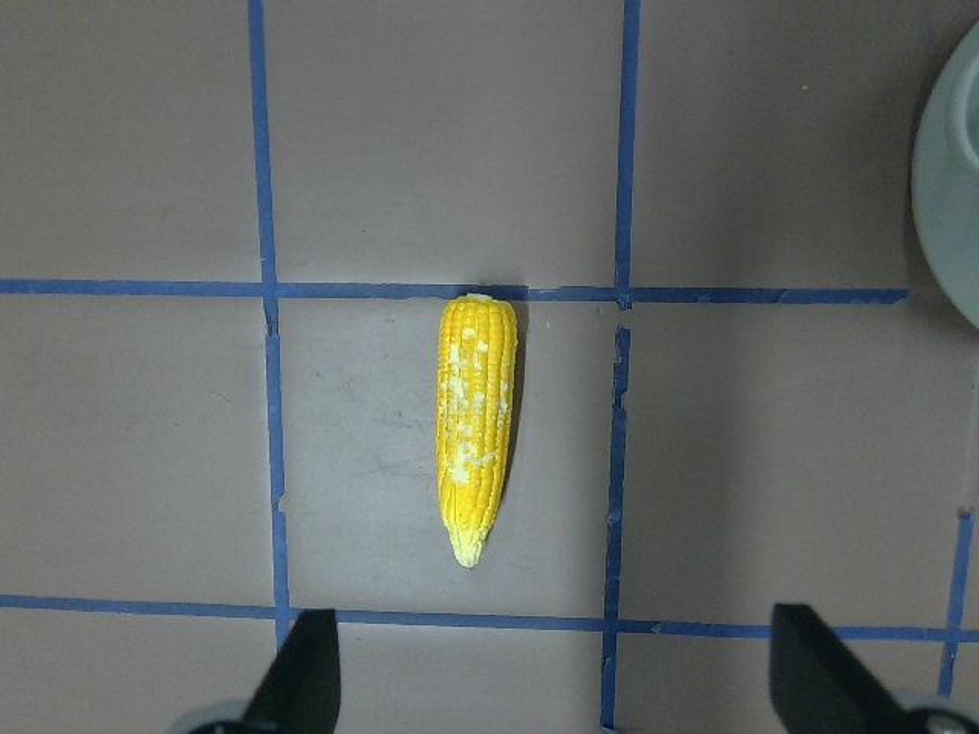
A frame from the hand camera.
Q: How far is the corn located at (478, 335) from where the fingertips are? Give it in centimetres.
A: About 28.5 centimetres from the corn located at (478, 335).
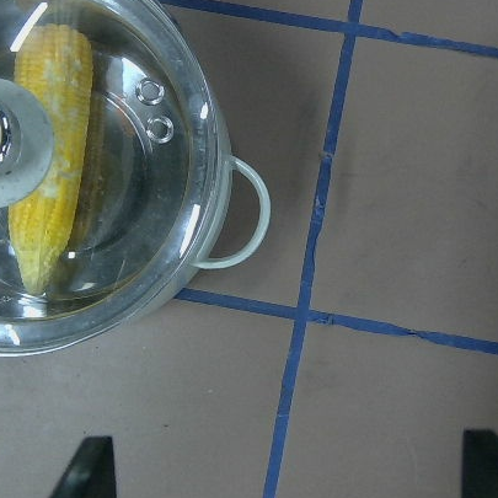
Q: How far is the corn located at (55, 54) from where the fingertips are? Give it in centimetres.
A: About 31.4 centimetres from the corn located at (55, 54).
